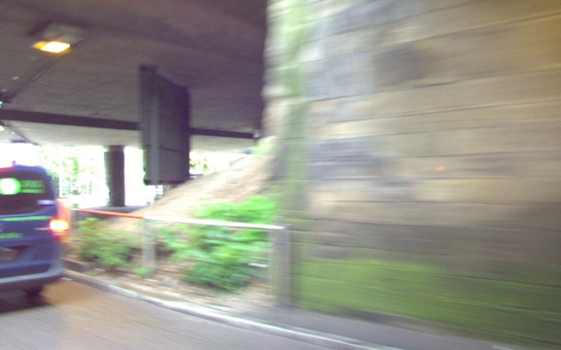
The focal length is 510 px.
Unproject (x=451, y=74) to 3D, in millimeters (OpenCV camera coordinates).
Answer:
(1540, -881, 4715)

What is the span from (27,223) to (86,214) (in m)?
3.09

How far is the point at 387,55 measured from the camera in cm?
515

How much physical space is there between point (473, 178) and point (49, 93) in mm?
13987

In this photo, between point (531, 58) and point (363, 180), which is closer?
point (531, 58)

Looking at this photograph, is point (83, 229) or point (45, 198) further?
point (83, 229)

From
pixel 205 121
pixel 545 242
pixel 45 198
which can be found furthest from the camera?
pixel 205 121

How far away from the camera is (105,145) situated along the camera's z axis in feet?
108

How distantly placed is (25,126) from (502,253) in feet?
77.5

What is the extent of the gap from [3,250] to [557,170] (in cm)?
570

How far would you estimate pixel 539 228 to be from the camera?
13.9 feet

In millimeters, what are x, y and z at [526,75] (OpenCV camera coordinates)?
(2018, -800, 4339)

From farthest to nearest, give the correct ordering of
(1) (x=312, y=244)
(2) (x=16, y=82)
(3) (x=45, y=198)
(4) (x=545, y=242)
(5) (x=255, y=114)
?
(5) (x=255, y=114) > (2) (x=16, y=82) > (3) (x=45, y=198) > (1) (x=312, y=244) > (4) (x=545, y=242)

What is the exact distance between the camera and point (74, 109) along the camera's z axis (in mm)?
17980

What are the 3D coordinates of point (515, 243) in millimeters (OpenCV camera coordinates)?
(1948, 559, 4362)

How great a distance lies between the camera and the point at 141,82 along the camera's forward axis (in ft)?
40.0

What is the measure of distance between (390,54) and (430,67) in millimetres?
475

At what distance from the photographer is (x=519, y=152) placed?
4353 millimetres

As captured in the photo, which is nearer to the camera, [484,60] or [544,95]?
[544,95]

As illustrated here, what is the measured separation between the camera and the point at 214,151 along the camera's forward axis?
4053 centimetres

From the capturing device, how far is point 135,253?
8.01 metres

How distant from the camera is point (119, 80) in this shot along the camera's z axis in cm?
1381

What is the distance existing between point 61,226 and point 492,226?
501cm
